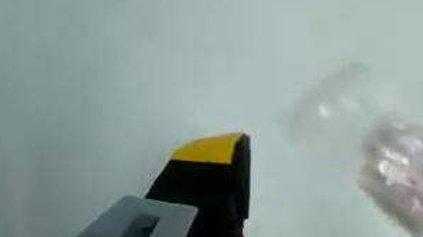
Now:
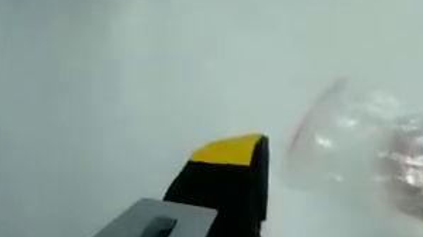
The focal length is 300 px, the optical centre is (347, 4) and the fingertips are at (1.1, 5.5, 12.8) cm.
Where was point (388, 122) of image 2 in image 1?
[384, 115]
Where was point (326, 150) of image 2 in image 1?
[325, 122]
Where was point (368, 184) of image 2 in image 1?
[351, 163]
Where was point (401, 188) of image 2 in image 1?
[373, 173]
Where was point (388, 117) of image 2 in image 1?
[385, 111]
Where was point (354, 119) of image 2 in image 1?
[356, 103]
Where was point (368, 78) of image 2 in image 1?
[381, 70]
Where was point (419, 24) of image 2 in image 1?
out of view
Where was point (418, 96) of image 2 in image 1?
[420, 103]
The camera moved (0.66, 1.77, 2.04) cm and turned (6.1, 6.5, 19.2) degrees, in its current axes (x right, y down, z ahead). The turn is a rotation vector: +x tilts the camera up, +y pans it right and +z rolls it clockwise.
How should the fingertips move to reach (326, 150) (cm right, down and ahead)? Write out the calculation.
In image 1: (325, 122)
Lens distortion: too large to triangulate
Depth ≈ 15.1 cm
Right of the camera ≈ -1.2 cm
Down from the camera ≈ 8.0 cm
From the fingertips = (right, down, depth) - fingertips = (-1.2, 8.0, 15.1) - (1.1, 5.5, 12.8) = (-2.3, 2.5, 2.3) cm
If I closed now, would that point be between the fingertips? no
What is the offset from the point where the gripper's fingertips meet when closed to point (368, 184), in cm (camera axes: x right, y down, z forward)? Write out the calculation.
In image 1: (351, 163)
Lens distortion: too large to triangulate
Depth ≈ 13.6 cm
Right of the camera ≈ 1.1 cm
Down from the camera ≈ 9.4 cm
From the fingertips = (right, down, depth) - fingertips = (1.1, 9.4, 13.6) - (1.1, 5.5, 12.8) = (0.0, 3.9, 0.8) cm
If I closed now, would that point be between the fingertips? no
